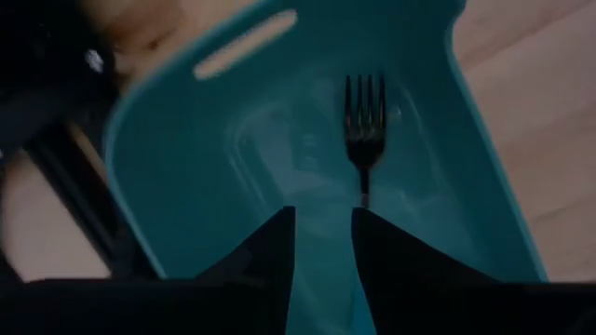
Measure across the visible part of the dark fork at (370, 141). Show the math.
Physical size: about 2.2 cm
Edges: (345, 141), (385, 141)
Size in the image = 385 - 345 = 40 px
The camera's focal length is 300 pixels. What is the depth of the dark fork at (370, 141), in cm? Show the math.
Depth = focal length * physical size / size in the image = 300 * 2.2 / 40 = 16.5 cm
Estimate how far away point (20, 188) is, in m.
0.230
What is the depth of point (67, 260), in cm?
24.6
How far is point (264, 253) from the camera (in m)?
0.068
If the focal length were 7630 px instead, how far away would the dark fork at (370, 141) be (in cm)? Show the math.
Depth = focal length * physical size / size in the image = 7630 * 2.2 / 40 = 419.6 cm
